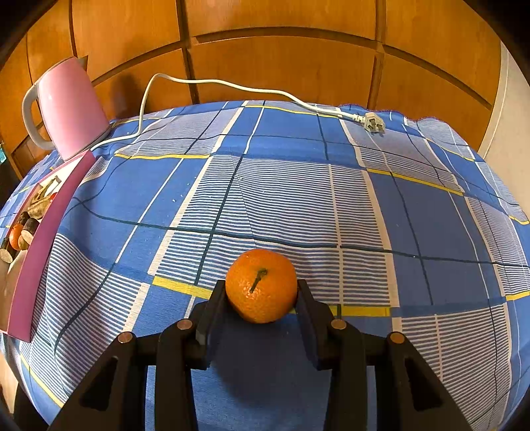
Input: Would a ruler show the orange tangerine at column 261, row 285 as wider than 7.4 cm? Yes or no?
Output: No
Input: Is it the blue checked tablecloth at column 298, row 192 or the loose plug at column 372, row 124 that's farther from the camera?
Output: The loose plug
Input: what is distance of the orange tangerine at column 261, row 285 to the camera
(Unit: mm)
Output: 96 mm
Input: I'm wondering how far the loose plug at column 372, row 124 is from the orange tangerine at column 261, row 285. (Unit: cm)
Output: 30.2 cm
